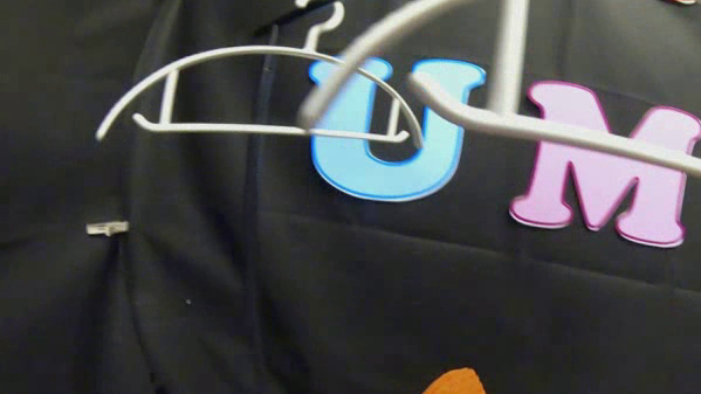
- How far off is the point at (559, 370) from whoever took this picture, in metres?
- 0.545 metres
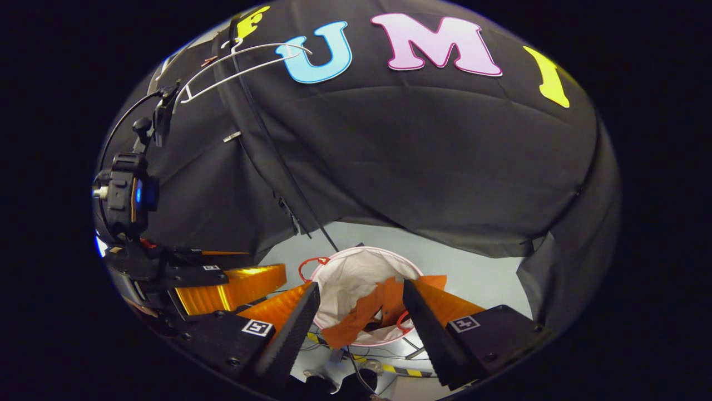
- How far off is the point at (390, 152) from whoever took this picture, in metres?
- 0.592 metres
